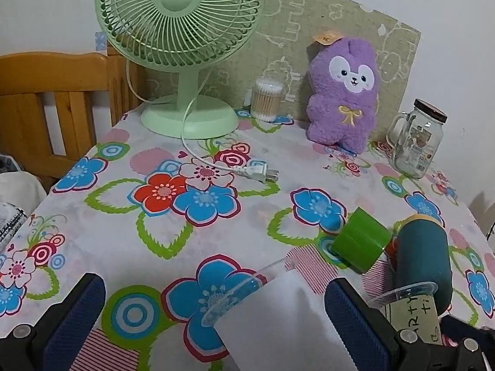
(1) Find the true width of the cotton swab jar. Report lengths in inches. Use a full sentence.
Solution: From the image, the width of the cotton swab jar is estimated at 2.3 inches.
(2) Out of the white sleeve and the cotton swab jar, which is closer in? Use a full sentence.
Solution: Checking the white sleeve against the cotton swab jar, the one with less depth is the white sleeve.
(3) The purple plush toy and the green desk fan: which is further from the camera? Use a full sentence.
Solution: Between the purple plush toy and the green desk fan, the one lying at greater depth is the purple plush toy.
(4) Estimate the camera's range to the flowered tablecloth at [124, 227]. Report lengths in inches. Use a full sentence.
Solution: In camera coordinates, the flowered tablecloth has a depth of 10.1 inches.
